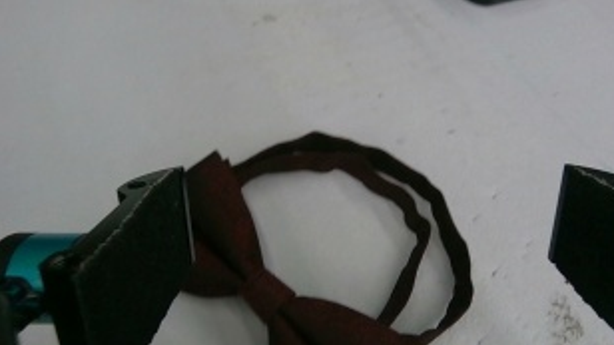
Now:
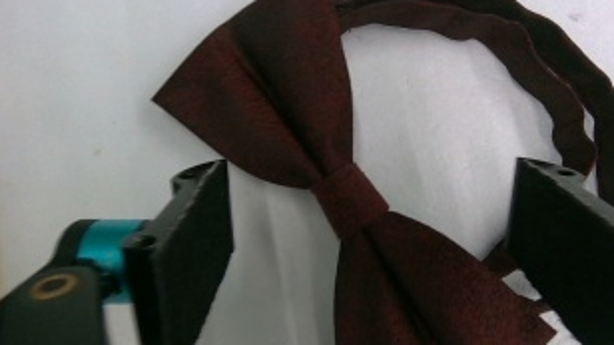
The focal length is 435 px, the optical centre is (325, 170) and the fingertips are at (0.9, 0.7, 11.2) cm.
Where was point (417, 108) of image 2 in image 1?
[307, 223]
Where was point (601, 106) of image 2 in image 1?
[428, 194]
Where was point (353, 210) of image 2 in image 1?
[268, 298]
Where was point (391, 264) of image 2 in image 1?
[307, 333]
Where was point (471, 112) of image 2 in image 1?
[345, 217]
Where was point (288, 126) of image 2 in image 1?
[214, 253]
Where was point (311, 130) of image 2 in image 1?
[230, 251]
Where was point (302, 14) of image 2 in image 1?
[212, 179]
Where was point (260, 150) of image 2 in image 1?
[197, 274]
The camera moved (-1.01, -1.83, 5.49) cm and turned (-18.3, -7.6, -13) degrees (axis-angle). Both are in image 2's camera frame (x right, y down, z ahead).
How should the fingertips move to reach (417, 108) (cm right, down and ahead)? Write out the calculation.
Same point in image 1: (307, 223)
Lens distortion: small
With the camera's turn undone = (307, 223) rotated by (18.3, 7.6, 13) degrees = (369, 85)
Shift in x = 369 − 417 = -48 px
Pixels from centre = 369 − 325 = 44 px
Depth = (focal length × move right − pixels from centre × move ahead) / shift = (435 × (-1.01) − 44 × 5.49) / (-48) = (-439.35 − 241.56) / (-48) = -680.91 / (-48) = 14.2 cm
Right of the camera = (x − centre x) × depth / focal length = (417 − 325) × 14.2 / 435 = 3.0 cm
Down from the camera = (y − centre y) × depth / focal length = (108 − 170) × 14.2 / 435 = -2.0 cm
From the fingertips = (right, down, depth) − fingertips = (3.0, -2.0, 14.2) − (0.9, 0.7, 11.2) = (2.1, -2.7, 3.0) cm
Would the fingertips close on that exact spot? no
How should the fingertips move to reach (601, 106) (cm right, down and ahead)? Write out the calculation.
Same point in image 1: (428, 194)
Lens distortion: small
With the camera's turn undone = (428, 194) rotated by (18.3, 7.6, 13) degrees = (503, 83)
Shift in x = 503 − 601 = -98 px
Pixels from centre = 503 − 325 = 178 px
Depth = (focal length × move right − pixels from centre × move ahead) / shift = (435 × (-1.01) − 178 × 5.49) / (-98) = (-439.35 − 977.22) / (-98) = -1416.57 / (-98) = 14.5 cm
Right of the camera = (x − centre x) × depth / focal length = (601 − 325) × 14.5 / 435 = 9.2 cm
Down from the camera = (y − centre y) × depth / focal length = (106 − 170) × 14.5 / 435 = -2.1 cm
From the fingertips = (right, down, depth) − fingertips = (9.2, -2.1, 14.5) − (0.9, 0.7, 11.2) = (8.3, -2.8, 3.3) cm
Would the fingertips close on that exact spot? no
